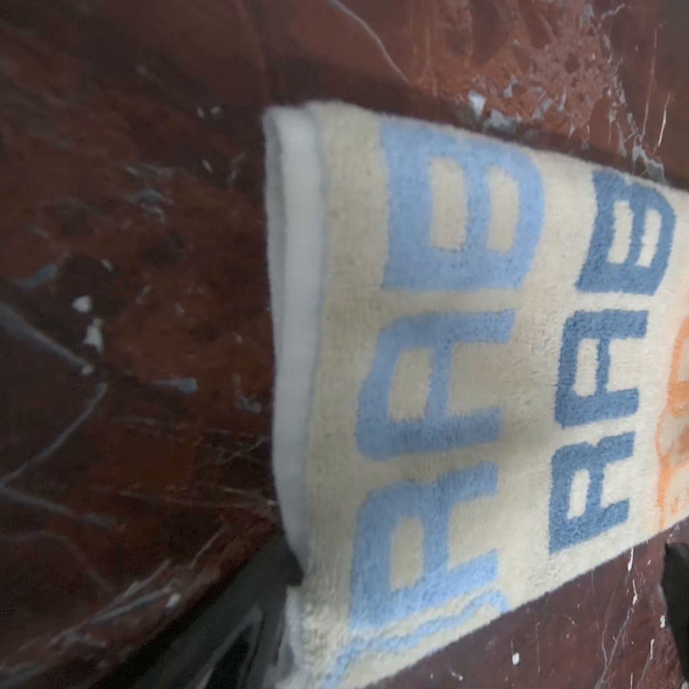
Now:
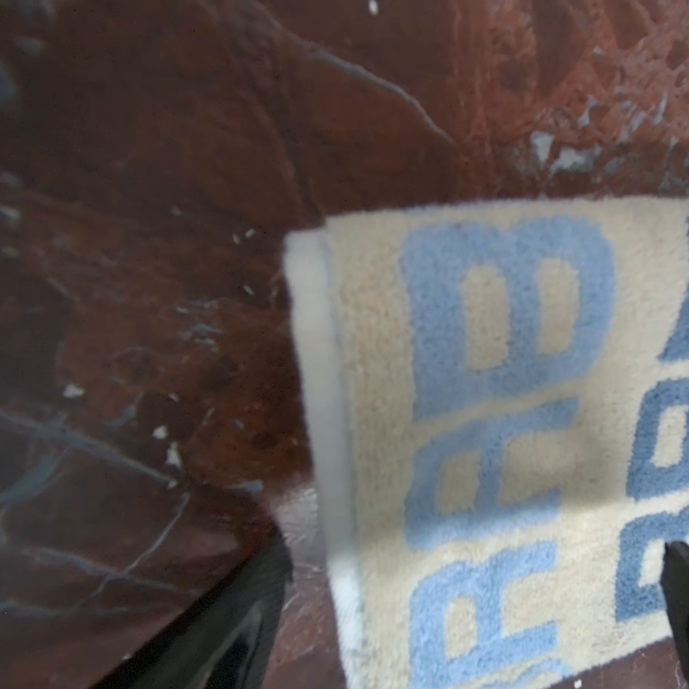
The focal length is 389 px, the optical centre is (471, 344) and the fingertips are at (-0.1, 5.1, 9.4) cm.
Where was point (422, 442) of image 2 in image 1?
[386, 319]
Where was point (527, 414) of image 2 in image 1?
[473, 318]
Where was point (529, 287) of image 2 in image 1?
[482, 185]
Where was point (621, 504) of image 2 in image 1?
[551, 429]
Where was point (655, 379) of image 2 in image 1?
[573, 307]
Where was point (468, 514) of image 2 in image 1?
[418, 423]
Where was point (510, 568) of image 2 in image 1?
[456, 489]
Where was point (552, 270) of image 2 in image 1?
[499, 177]
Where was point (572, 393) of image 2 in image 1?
[510, 304]
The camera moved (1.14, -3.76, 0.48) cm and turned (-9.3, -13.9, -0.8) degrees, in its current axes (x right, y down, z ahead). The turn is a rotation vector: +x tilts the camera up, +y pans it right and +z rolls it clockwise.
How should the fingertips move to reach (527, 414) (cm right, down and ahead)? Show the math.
Same point in image 1: (473, 318)
Lens distortion: small
With the camera's turn undone = (473, 318) rotated by (9.3, 13.9, 0.8) degrees = (572, 252)
Parallax in y = 252 - 414 = -162 px
Pixels from centre = 252 - 344 = -92 px
Depth = (focal length * move down - pixels from centre * move ahead) / parallax = (389 * (-3.76) - (-92) * 0.48) / (-162) = (-1462.64 - (-44.16)) / (-162) = -1418.48 / (-162) = 8.8 cm
Right of the camera = (x - centre x) * depth / focal length = (527 - 471) * 8.8 / 389 = 1.3 cm
Down from the camera = (y - centre y) * depth / focal length = (414 - 344) * 8.8 / 389 = 1.6 cm
Offset = (right, down, depth) - fingertips = (1.3, 1.6, 8.8) - (-0.1, 5.1, 9.4) = (1.4, -3.5, -0.6) cm
Would the fingertips close on that exact spot? no
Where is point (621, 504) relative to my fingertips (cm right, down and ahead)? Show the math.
Same point in image 1: (551, 429)
Lens distortion: small
With the camera's turn undone = (551, 429) rotated by (9.3, 13.9, 0.8) degrees = (653, 370)
Parallax in y = 370 - 504 = -134 px
Pixels from centre = 370 - 344 = 26 px
Depth = (focal length * move down - pixels from centre * move ahead) / parallax = (389 * (-3.76) - 26 * 0.48) / (-134) = (-1462.64 - 12.48) / (-134) = -1475.12 / (-134) = 11.0 cm
Right of the camera ≈ 4.3 cm
Down from the camera ≈ 4.2 cm
Offset = (right, down, depth) - fingertips = (4.3, 4.2, 11.0) - (-0.1, 5.1, 9.4) = (4.4, -0.9, 1.6) cm
Would the fingertips close on that exact spot? no
